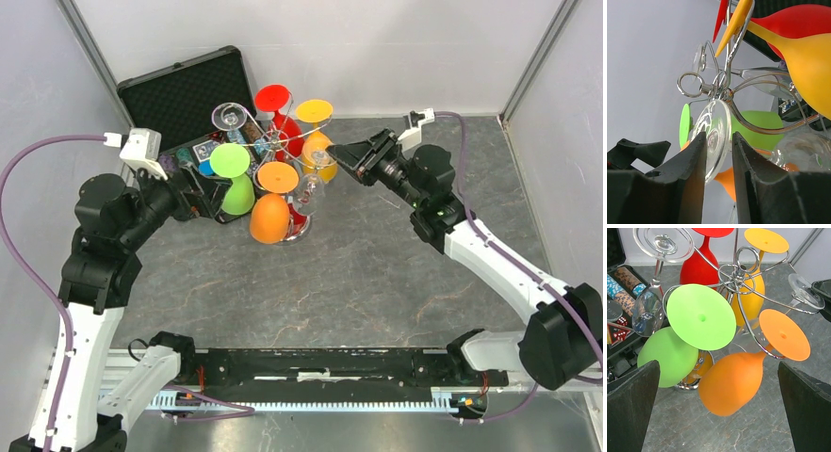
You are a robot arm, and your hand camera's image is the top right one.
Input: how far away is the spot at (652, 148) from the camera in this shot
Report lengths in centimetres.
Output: 39.9cm
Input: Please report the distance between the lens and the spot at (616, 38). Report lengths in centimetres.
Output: 68.8cm
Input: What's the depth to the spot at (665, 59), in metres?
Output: 0.732m
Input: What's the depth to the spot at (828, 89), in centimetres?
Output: 16.5cm
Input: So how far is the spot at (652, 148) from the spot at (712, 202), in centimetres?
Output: 54.2cm
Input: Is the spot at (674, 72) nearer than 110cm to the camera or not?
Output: Yes
